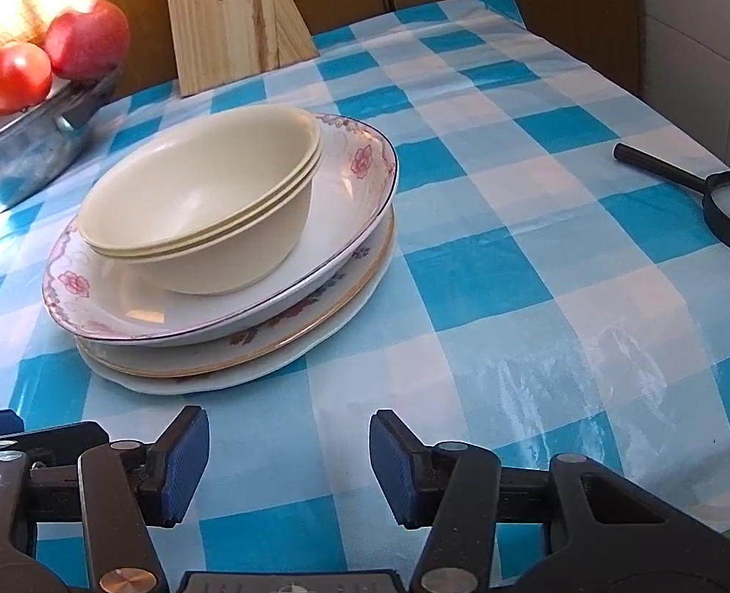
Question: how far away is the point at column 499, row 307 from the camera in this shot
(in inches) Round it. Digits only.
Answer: 9

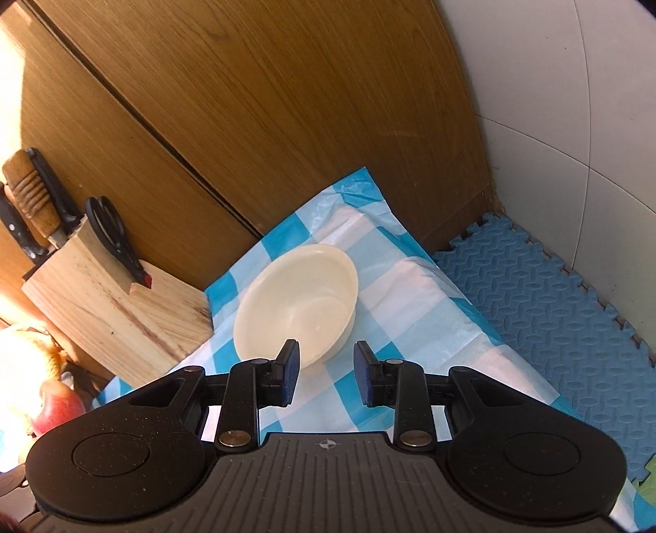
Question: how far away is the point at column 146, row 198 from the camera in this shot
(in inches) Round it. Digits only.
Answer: 12

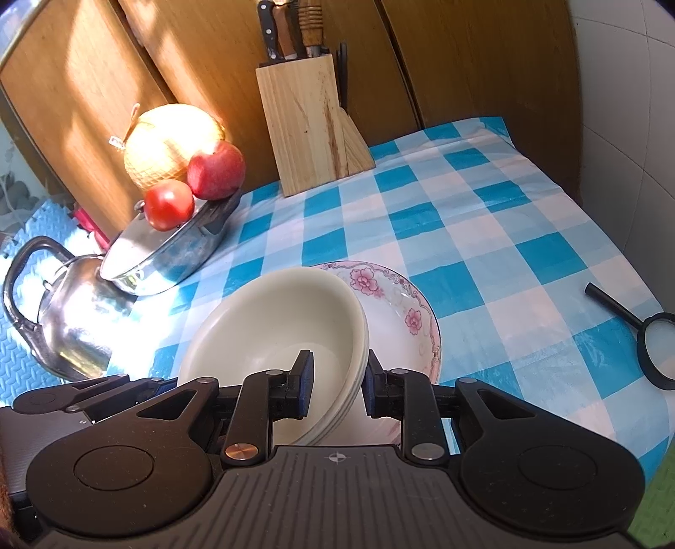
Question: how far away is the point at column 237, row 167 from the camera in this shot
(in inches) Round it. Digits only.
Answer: 15

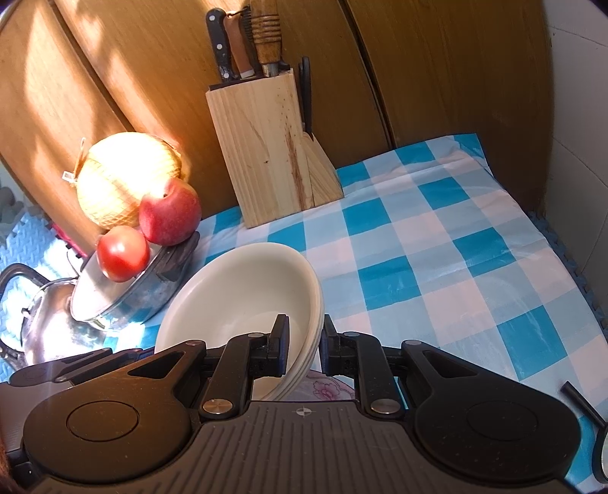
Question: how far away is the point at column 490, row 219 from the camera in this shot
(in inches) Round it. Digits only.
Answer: 11

